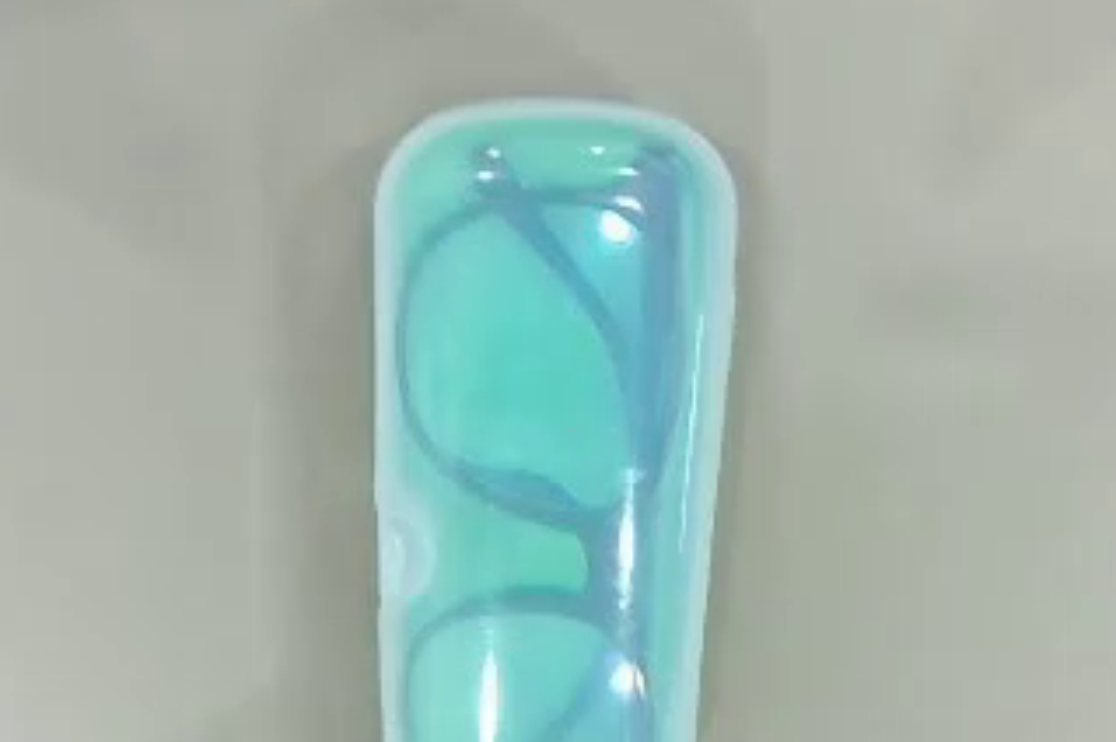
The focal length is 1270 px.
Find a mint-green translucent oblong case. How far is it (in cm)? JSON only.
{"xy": [551, 229], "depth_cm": 20.5}
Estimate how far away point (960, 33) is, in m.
0.220
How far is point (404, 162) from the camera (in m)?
0.206
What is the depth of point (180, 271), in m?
0.219
